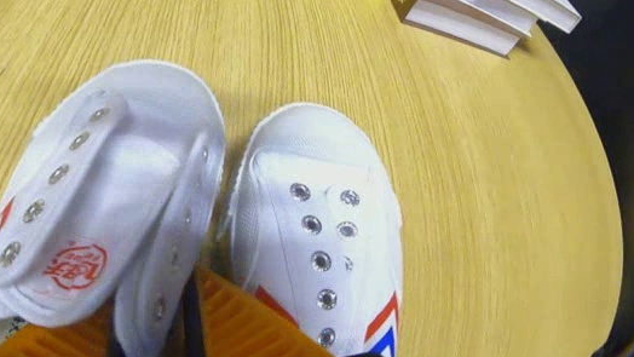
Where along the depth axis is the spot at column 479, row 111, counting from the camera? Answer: 33.3 cm.
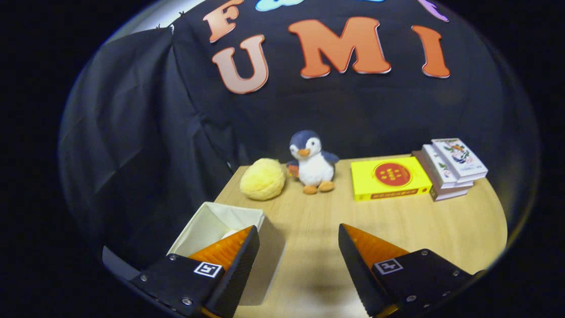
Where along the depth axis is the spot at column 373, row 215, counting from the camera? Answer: 39.0 cm.
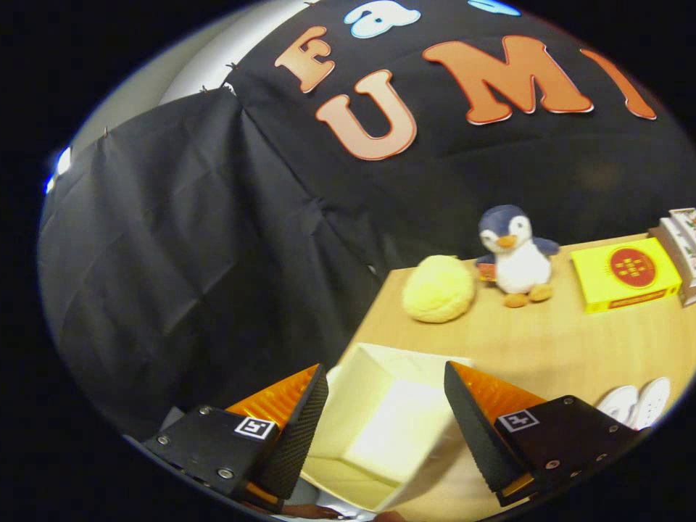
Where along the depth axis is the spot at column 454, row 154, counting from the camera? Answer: 53.2 cm.
